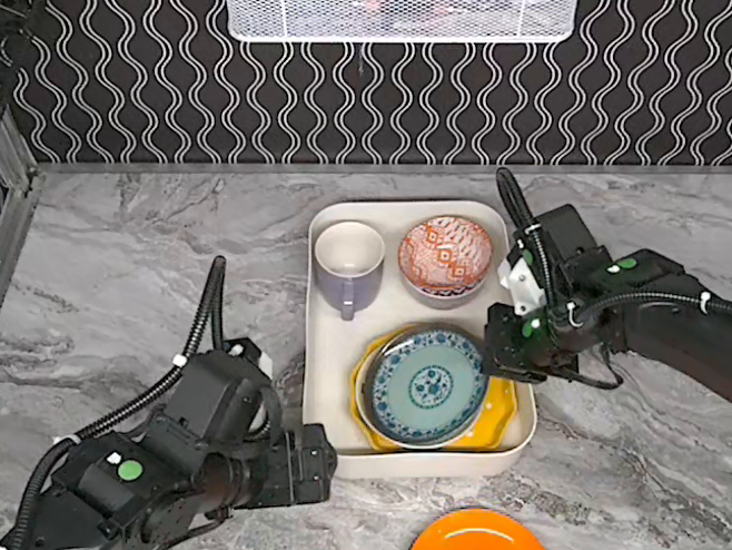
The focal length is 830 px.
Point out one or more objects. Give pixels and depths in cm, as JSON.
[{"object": "lavender mug", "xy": [349, 259], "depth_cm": 107.6}, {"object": "red patterned bowl", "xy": [447, 261], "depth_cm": 107.3}, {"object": "lavender bowl", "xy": [435, 282], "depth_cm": 106.1}]
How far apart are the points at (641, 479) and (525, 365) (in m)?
0.23
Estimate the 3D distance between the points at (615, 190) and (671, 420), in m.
0.36
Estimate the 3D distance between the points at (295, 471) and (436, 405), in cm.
26.2
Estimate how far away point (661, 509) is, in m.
0.91
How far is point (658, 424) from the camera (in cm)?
97.6
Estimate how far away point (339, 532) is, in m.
0.89
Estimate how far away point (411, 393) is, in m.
0.94
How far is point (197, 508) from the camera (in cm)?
58.9
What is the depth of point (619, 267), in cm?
68.5
